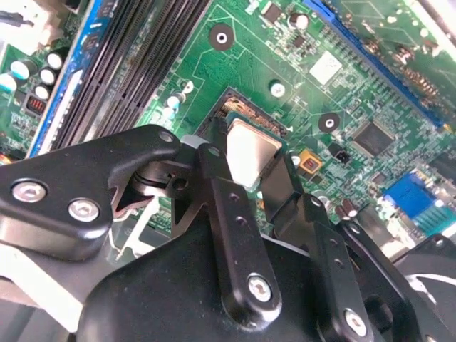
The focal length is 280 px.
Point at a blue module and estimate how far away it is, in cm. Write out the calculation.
Location: (407, 194)
Edge pixels: (399, 206), (424, 186)
Apparent size = sqrt((424 - 399)^2 + (206 - 186)^2) = 32 px
Real size ≈ 2.0 cm
Depth = focal length * real size / apparent size = 280 * 2.0 / 32 = 17.5 cm
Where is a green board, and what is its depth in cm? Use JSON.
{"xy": [263, 55], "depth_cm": 14.0}
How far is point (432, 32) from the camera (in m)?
0.071
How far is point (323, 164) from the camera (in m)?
0.174
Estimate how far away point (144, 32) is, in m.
0.130
